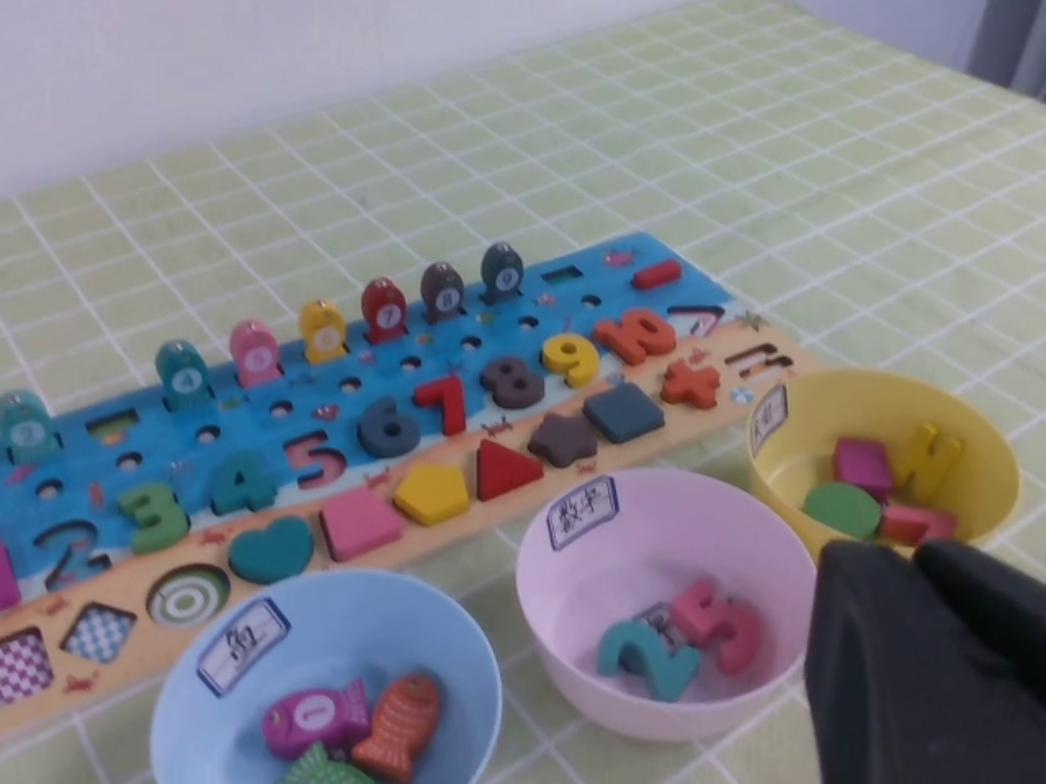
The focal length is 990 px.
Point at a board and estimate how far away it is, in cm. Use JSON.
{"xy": [118, 588], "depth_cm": 43.3}
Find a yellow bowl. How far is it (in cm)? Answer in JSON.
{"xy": [804, 415], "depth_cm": 48.8}
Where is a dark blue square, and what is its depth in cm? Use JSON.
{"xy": [623, 412], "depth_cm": 51.1}
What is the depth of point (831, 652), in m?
0.12
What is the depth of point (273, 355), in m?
0.53
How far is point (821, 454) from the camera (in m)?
0.50
